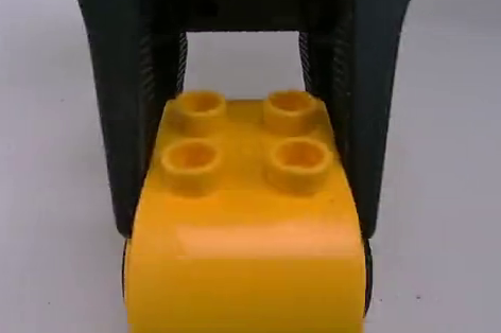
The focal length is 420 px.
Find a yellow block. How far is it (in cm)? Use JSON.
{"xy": [244, 277], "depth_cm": 6.1}
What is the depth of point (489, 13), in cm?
26.2
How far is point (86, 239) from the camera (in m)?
0.137
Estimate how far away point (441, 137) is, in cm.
17.5
